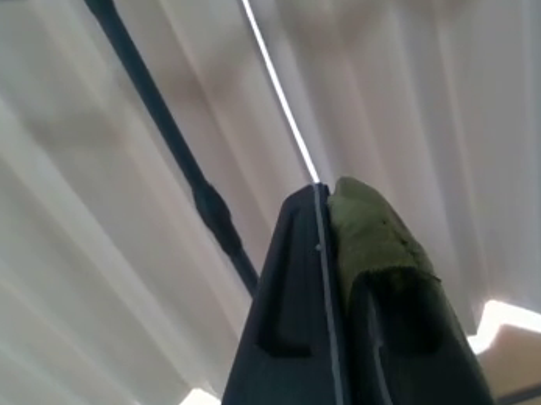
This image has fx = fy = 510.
Input: Depth to the surface at 180,207, please. Answer in a sentence.
Output: The surface at 180,207 sits about 0.953 meters away.
Input: Distance from the surface at 512,335 to the surface at 406,186? Answer in a sentence.
Output: I'd say 0.559 meters.
Input: Give me the depth of the surface at 86,239. Answer in a sentence.
Output: The surface at 86,239 sits about 1.008 meters away.
Input: Between the surface at 136,374 and the surface at 518,397, which is nearer the lens? Tell me briefly.
Output: Should be the surface at 518,397.
Input: Which has the larger distance to the camera, the surface at 406,186 or the surface at 512,335? Answer in a sentence.
Output: The surface at 512,335 is farther.
Input: Depth to the surface at 488,117, please. Answer in a sentence.
Output: The camera is 0.896 meters from the surface at 488,117.
Input: How far would I have to move to get from the surface at 136,374 to the surface at 86,239 in a straight line? Tell me briefly.
Output: Close to 0.478 meters.
